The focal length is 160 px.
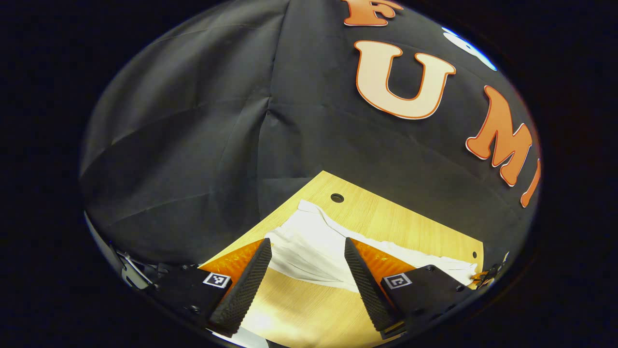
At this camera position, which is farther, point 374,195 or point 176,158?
point 374,195

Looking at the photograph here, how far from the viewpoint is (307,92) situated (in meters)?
0.509

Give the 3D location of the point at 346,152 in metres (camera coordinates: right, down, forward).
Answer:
(0.163, -0.121, 0.628)

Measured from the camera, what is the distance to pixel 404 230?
1.677ft

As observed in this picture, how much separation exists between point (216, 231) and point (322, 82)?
929 mm

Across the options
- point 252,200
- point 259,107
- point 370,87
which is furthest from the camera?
point 252,200

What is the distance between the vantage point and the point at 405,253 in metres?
0.409

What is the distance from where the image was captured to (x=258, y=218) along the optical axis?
85.7 cm

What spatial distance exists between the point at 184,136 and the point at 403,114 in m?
0.737

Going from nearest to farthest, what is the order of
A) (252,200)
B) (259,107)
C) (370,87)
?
(370,87)
(259,107)
(252,200)

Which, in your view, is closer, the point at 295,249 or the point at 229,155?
the point at 295,249

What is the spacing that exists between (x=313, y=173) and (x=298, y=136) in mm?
232

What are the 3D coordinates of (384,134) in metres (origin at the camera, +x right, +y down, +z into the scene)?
(0.272, -0.176, 0.483)

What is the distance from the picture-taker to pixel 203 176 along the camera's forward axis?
0.517m

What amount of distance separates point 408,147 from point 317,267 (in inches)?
20.77

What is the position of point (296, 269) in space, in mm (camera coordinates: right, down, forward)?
(-31, 285, 351)

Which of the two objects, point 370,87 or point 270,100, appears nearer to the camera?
point 370,87

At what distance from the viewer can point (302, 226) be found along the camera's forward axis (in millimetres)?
489

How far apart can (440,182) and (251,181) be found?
82.8 cm

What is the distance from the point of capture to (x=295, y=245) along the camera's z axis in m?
0.424

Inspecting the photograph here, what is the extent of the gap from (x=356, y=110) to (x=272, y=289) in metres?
0.676

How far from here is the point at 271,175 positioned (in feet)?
2.482

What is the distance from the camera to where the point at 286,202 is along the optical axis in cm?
57.9
